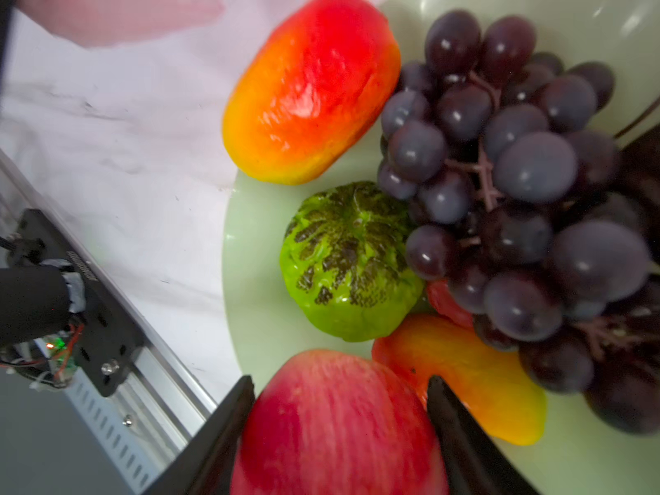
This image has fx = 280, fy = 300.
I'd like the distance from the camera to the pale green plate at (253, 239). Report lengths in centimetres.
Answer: 14.7 cm
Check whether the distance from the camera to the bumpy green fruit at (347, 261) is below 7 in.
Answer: yep
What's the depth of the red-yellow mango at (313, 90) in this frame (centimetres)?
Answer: 9.0 cm
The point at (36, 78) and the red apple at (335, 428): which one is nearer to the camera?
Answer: the red apple at (335, 428)
